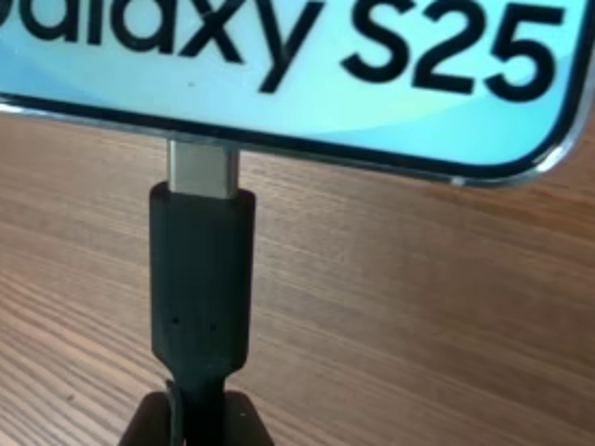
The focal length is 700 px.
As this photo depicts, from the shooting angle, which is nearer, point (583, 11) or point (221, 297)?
point (583, 11)

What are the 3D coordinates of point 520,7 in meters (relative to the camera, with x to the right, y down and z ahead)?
(0.019, -0.019, 0.064)

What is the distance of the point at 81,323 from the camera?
40.2 centimetres

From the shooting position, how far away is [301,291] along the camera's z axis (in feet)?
1.182

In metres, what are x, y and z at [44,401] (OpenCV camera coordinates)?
(-0.149, 0.105, 0.402)

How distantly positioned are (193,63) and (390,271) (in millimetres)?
287

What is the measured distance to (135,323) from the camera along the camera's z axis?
390 millimetres

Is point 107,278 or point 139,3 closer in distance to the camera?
point 139,3

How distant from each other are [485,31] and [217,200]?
0.115 ft

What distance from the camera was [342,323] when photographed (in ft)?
1.152

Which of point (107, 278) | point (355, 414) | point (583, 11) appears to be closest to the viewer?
point (583, 11)

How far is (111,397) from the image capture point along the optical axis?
0.388 meters

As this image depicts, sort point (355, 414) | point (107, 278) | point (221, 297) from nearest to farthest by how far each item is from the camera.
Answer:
point (221, 297)
point (355, 414)
point (107, 278)

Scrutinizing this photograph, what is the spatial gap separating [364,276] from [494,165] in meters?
0.285

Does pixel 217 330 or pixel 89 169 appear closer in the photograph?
pixel 217 330

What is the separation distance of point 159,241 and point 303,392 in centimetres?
28.0

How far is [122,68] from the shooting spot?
0.069 metres

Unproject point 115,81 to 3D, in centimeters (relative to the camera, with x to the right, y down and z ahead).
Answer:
(-1.9, -1.4, 6.9)

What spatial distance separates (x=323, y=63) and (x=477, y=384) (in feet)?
0.934

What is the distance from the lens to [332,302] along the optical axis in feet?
1.163

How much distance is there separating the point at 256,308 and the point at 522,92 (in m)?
0.310

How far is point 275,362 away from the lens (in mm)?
360

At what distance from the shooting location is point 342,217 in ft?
1.178
